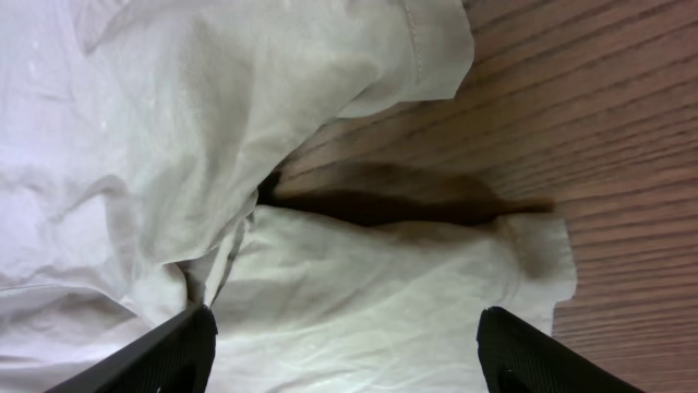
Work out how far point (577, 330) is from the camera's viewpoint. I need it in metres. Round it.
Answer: 0.20
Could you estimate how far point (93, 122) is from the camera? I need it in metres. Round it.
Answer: 0.19
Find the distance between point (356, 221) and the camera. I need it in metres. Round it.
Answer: 0.20
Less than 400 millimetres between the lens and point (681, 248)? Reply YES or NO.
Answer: YES
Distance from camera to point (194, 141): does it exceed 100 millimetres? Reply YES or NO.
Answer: YES
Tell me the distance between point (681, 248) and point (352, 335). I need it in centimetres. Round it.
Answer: 17
